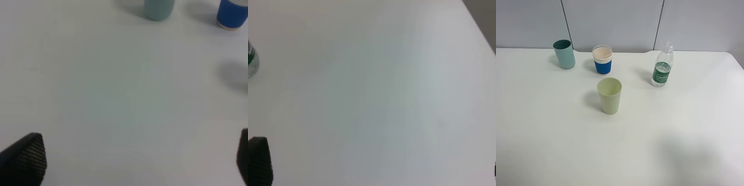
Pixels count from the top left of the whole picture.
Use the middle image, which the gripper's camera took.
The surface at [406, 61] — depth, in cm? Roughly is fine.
48 cm
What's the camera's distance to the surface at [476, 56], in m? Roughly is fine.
0.48 m
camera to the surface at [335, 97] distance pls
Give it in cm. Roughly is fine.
44 cm
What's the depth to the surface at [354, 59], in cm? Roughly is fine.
49 cm
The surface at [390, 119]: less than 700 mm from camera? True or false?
True
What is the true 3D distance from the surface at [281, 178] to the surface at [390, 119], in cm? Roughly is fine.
16 cm
